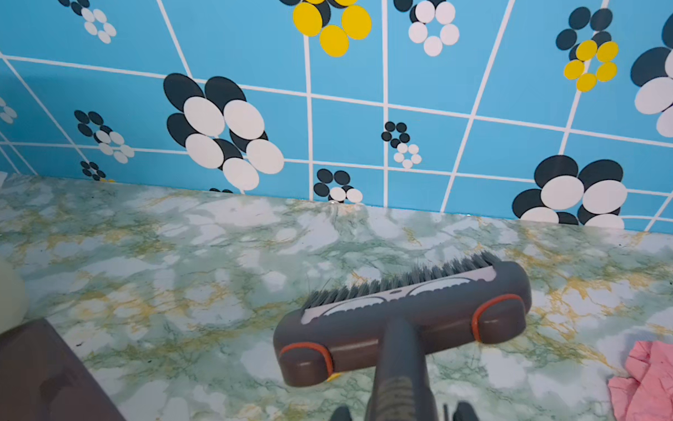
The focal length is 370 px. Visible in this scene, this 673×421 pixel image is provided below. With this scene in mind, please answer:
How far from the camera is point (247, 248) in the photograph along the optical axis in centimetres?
54.1

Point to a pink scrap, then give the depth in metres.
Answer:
(671, 395), 0.312 metres

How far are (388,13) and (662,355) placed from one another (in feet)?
1.444

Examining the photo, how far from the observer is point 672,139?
0.389 m

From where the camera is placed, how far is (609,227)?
1.596ft

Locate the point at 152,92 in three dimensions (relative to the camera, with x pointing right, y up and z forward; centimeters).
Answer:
(-23.9, 14.9, 54.6)

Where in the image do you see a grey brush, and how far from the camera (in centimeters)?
[404, 317], 16.7 centimeters

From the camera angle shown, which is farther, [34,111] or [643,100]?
[34,111]

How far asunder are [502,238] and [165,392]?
17.28 inches

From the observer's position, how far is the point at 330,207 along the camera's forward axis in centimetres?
58.2

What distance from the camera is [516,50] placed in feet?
1.256

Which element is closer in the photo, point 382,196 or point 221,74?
point 221,74

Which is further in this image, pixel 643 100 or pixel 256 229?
pixel 256 229

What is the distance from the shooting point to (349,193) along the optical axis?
22.48 inches

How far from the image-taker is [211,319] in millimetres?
470

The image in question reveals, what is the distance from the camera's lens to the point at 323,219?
1.848 ft

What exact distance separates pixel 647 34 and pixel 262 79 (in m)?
0.434

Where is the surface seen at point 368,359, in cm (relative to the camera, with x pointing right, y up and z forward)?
(1.6, -6.3, 16.8)

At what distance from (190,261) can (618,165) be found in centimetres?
57.5
